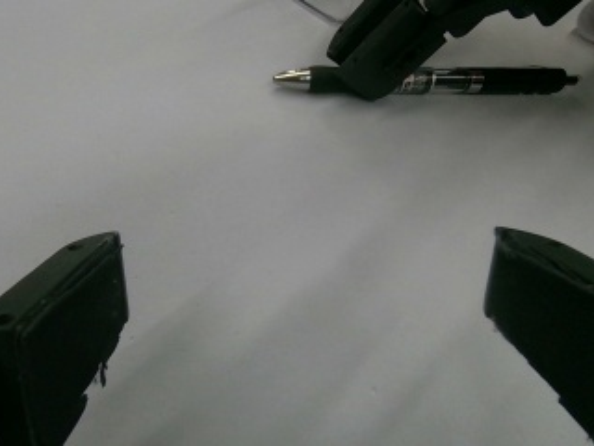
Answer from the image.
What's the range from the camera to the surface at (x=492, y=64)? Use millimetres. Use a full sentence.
From where the picture was taken, the surface at (x=492, y=64) is about 217 mm away.
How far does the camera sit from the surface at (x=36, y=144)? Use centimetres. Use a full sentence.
Along the camera's viewing axis, the surface at (x=36, y=144) is 15.1 cm out.
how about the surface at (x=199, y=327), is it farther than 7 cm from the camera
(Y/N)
Y
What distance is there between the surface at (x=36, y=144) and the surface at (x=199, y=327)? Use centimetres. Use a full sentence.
From the surface at (x=36, y=144) to the surface at (x=199, y=327) it is 10.2 cm.
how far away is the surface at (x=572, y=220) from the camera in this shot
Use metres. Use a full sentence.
The distance between the lens and the surface at (x=572, y=220) is 0.164 m.
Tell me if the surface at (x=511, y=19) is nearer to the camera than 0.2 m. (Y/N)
N
